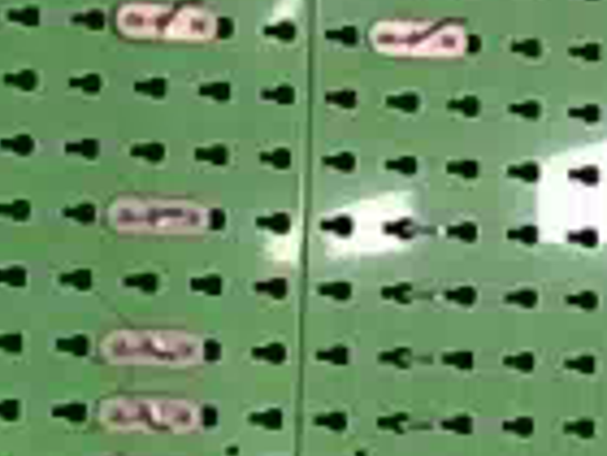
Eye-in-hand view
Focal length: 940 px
What's the distance to the spot at pixel (171, 310) from the camera position?
(A) 704 mm (B) 480 mm

(A)

What distance is the spot at pixel (340, 128) from the camera at?
(A) 5078 mm (B) 1409 mm (C) 742 mm (D) 2675 mm

(C)

Estimate the distance from the camera to the spot at pixel (479, 432).
(A) 1609 mm (B) 757 mm (C) 3419 mm

(B)

Between the spot at pixel (448, 271) and the spot at pixel (470, 71), how far is it?
(A) 89 mm (B) 158 mm

(B)

